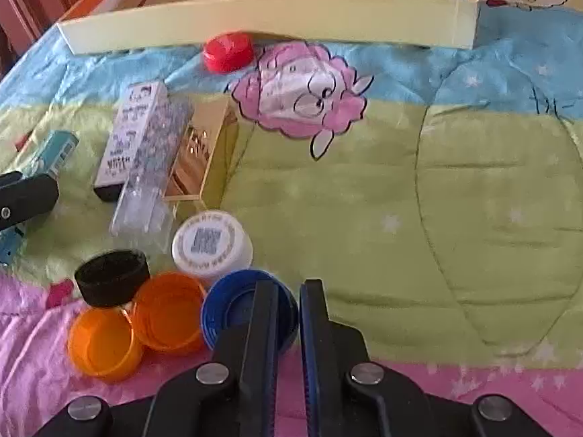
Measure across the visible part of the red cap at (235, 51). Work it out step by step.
True size ≈ 3.0 cm
Edge pixels: (203, 56), (253, 49)
Apparent size = √((253 - 203)² + (56 - 49)²) = 50 px
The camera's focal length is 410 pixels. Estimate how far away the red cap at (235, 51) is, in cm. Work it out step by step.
Depth = focal length · true size / apparent size = 410 · 3.0 / 50 = 24.6 cm
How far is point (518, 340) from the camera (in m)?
0.12
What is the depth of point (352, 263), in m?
0.15
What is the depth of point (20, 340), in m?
0.15
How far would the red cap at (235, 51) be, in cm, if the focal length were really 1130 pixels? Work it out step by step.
Depth = focal length · true size / apparent size = 1130 · 3.0 / 50 = 67.8 cm
